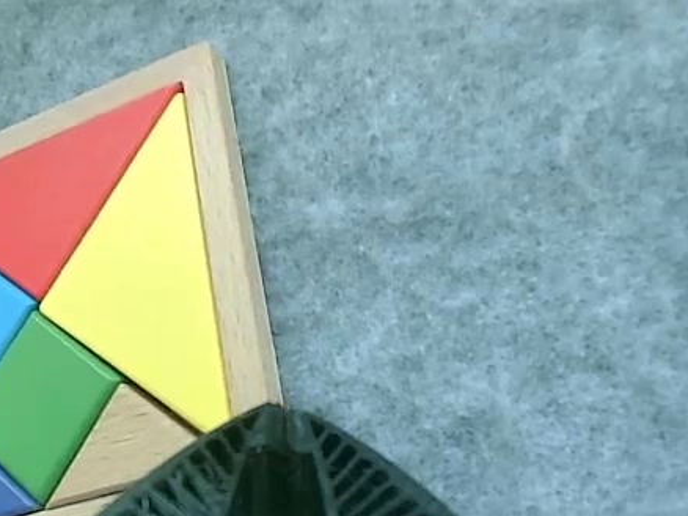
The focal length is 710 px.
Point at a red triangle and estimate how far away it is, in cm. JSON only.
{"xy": [24, 206], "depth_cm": 19.2}
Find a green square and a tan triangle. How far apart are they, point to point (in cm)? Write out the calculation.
Green square: at (41, 400), depth ≈ 17.2 cm
Tan triangle: at (132, 438), depth ≈ 16.1 cm
Difference in the image plane ≈ 2.6 cm
Depth difference = 17.2 − 16.1 = 1.1 cm
Straight-line distance = √(difference in the image plane² + depth difference²) = √(2.6² + 1.1²) = 2.8 cm
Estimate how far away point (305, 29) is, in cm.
18.9
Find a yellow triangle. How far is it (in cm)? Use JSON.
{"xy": [132, 296], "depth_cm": 17.2}
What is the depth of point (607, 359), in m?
0.14
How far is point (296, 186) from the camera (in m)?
0.18
